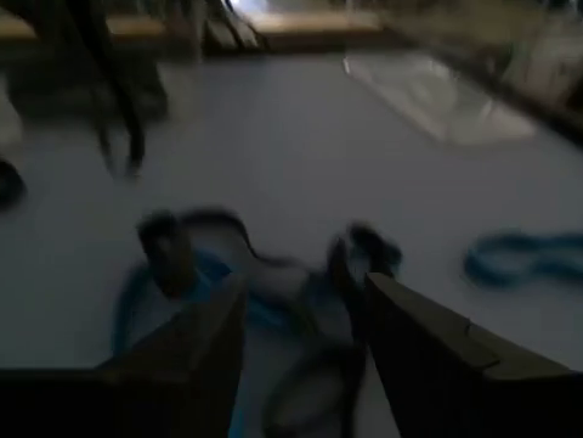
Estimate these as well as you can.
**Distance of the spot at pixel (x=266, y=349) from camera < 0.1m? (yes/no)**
No

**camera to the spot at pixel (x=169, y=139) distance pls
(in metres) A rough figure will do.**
Approximately 0.36m

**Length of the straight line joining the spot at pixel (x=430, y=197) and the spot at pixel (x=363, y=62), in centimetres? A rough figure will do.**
Approximately 29cm

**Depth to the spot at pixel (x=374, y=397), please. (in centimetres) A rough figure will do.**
Approximately 20cm

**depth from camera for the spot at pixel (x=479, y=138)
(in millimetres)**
Approximately 424mm

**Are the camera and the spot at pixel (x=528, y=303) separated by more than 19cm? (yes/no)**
Yes

